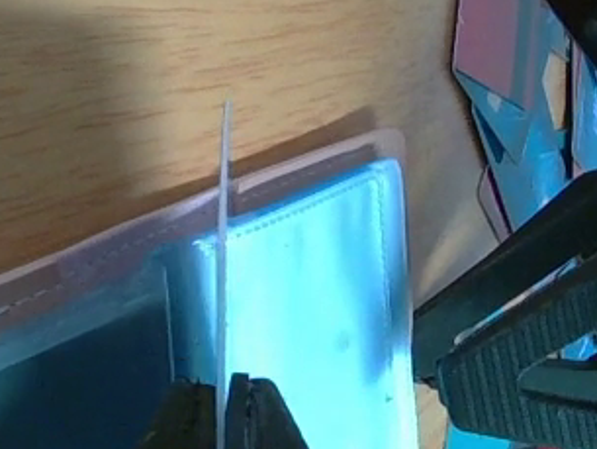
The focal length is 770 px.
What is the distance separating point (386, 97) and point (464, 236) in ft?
0.212

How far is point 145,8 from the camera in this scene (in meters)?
0.120

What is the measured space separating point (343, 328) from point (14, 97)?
0.085 metres

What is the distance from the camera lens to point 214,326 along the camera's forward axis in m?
0.128

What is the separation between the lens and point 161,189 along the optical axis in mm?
127

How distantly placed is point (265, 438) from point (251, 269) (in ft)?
0.191

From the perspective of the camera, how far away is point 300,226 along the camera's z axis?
0.146 meters

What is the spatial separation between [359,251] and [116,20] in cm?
7.4

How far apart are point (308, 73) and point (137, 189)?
5.4cm

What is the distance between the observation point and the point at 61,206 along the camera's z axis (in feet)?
0.361

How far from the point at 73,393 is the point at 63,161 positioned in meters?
0.034

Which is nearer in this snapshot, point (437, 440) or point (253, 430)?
point (253, 430)

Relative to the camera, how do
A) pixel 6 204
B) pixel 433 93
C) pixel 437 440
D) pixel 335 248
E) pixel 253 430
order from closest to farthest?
1. pixel 253 430
2. pixel 6 204
3. pixel 335 248
4. pixel 433 93
5. pixel 437 440

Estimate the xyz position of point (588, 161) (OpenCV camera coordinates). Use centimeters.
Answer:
(11.9, -2.6, 32.8)

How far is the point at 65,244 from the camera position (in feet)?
0.366

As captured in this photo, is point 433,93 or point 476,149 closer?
point 433,93

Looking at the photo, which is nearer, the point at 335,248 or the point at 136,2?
the point at 136,2

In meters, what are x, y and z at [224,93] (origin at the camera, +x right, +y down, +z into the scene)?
(-0.014, -0.024, 0.138)

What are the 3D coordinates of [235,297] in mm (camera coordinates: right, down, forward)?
(-11, 12, 132)

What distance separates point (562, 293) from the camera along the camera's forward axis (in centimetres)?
16.2

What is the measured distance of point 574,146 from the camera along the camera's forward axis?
31.1 centimetres

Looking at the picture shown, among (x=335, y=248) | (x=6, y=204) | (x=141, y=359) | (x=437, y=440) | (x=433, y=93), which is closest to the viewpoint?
(x=6, y=204)

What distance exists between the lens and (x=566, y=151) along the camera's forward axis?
0.312 meters
